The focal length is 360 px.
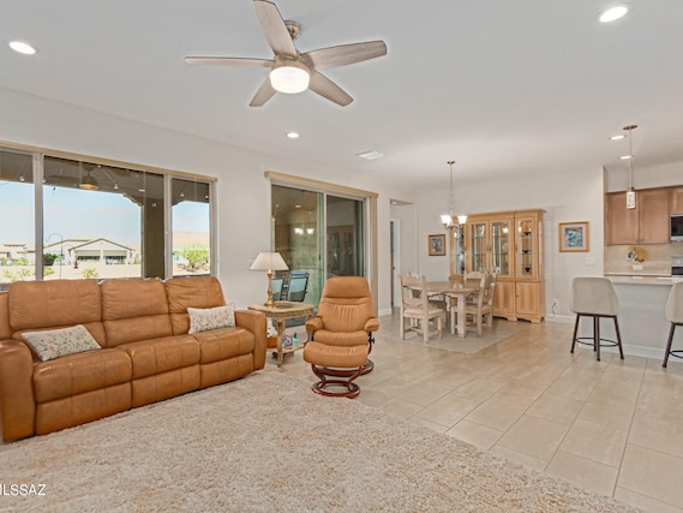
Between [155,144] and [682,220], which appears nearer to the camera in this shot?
[155,144]

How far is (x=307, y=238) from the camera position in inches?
239

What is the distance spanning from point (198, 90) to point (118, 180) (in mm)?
1546

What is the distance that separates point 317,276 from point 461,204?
3.65 metres

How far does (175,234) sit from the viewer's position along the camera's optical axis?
436 centimetres

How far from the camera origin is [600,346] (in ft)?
15.1

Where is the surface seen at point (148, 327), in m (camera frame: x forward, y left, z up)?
(3.35, 1.82, -0.67)

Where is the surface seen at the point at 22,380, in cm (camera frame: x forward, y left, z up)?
(230, 209, -81)

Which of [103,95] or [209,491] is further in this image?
[103,95]

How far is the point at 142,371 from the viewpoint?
111 inches

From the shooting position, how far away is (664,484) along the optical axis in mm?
2025

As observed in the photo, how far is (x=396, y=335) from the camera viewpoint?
18.0 ft

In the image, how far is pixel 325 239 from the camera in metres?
6.28

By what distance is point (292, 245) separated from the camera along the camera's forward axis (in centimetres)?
578

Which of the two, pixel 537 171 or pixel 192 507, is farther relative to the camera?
pixel 537 171

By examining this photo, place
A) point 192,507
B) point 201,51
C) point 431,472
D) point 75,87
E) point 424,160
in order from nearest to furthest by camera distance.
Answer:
point 192,507
point 431,472
point 201,51
point 75,87
point 424,160

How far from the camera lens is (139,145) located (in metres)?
3.99

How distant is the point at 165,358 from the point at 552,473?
2.81 metres

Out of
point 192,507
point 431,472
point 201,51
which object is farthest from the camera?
point 201,51

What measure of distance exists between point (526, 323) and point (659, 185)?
119 inches

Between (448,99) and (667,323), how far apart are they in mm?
3581

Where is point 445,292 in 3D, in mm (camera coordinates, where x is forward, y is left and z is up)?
(5100, -1442, -500)

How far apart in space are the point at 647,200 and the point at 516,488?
611 centimetres
